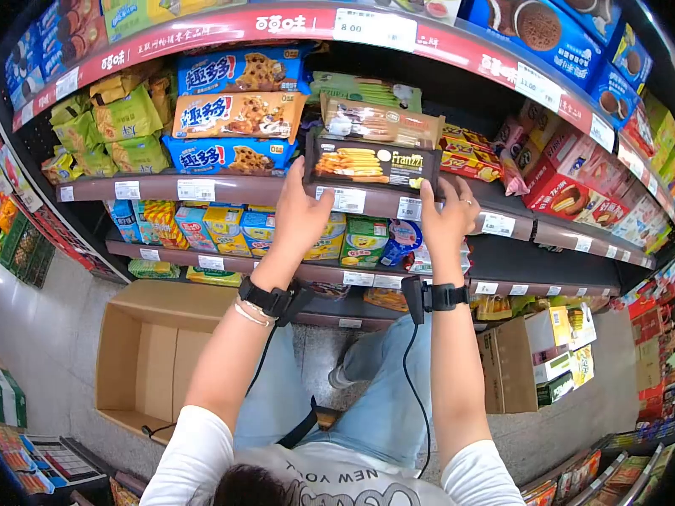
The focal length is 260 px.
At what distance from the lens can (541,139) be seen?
383mm

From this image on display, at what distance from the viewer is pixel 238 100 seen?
12.13 inches

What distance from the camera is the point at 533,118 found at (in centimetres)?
39.9

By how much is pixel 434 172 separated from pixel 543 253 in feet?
2.251

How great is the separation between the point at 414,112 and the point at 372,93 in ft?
0.254

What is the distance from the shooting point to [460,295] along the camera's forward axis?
317mm

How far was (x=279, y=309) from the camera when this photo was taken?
0.302m

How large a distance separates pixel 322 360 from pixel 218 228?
626 millimetres

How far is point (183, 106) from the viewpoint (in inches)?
12.05

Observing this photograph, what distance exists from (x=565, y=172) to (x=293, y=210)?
1.617 ft

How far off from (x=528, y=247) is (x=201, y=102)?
96.3cm

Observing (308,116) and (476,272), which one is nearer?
(308,116)

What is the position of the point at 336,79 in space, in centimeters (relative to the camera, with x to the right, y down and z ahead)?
(-0.2, -29.0, 36.7)

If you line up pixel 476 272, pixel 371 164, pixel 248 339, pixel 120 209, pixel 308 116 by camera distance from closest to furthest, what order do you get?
pixel 248 339 → pixel 371 164 → pixel 308 116 → pixel 120 209 → pixel 476 272

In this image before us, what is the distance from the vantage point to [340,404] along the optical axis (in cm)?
82.3

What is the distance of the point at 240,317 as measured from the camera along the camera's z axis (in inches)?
11.07

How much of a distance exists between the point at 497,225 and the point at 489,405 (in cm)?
68.0

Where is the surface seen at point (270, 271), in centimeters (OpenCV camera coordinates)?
(-7.7, 2.2, 29.2)

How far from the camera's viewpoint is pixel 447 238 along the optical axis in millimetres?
324

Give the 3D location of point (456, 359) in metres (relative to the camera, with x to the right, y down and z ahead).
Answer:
(0.160, 0.145, 0.305)

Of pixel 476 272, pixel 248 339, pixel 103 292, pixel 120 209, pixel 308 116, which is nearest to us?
pixel 248 339

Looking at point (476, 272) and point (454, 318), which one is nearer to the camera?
point (454, 318)

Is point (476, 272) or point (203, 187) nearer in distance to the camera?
point (203, 187)
